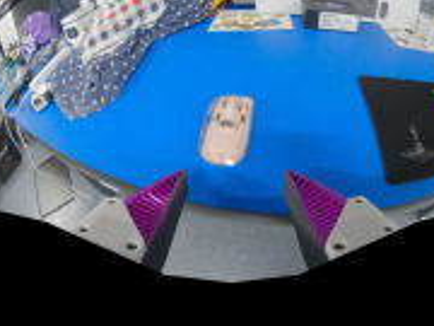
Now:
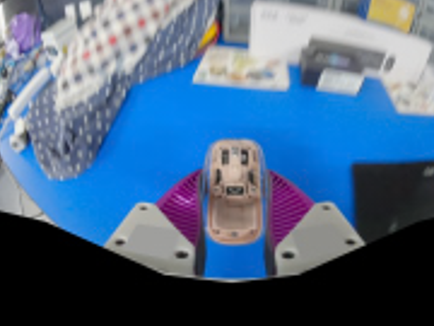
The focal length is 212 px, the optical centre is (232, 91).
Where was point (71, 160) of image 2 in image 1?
[96, 94]
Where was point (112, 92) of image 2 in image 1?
[136, 44]
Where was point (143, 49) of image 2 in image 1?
[163, 8]
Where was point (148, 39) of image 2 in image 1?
[167, 0]
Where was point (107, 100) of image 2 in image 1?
[131, 49]
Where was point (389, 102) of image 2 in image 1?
[389, 39]
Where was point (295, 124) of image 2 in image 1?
[301, 51]
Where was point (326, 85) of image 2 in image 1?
[326, 24]
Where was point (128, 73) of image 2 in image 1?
[150, 28]
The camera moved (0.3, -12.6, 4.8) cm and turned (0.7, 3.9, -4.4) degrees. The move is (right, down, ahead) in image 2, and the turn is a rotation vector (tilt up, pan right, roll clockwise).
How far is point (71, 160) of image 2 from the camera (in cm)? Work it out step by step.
Same point in image 1: (96, 94)
Lens distortion: too large to triangulate
Depth ~ 25.3 cm
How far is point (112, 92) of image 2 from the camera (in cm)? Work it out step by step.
Same point in image 1: (136, 44)
Lens distortion: too large to triangulate
Depth ~ 39.1 cm
